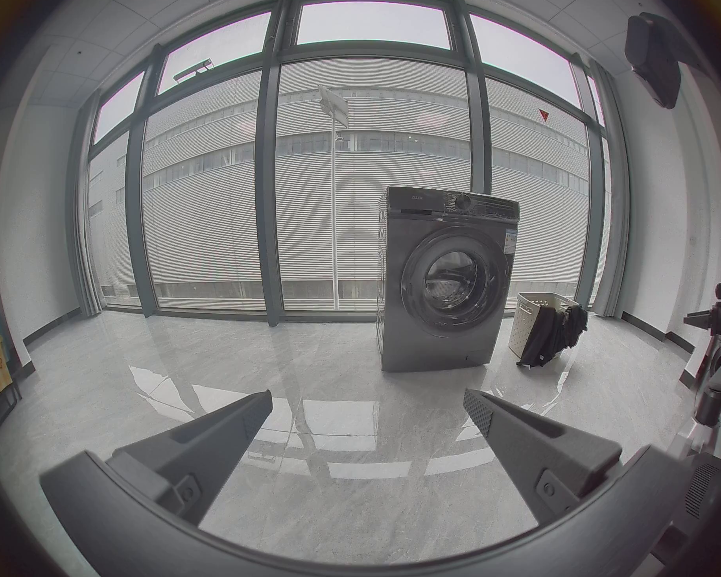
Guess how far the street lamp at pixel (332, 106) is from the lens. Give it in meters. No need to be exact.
1.09
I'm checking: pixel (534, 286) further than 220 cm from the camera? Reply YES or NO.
NO.
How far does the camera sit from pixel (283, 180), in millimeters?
1263
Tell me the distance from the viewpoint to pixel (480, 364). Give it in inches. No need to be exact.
37
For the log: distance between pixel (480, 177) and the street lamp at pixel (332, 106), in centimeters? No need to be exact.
110
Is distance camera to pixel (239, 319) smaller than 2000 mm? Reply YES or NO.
YES.
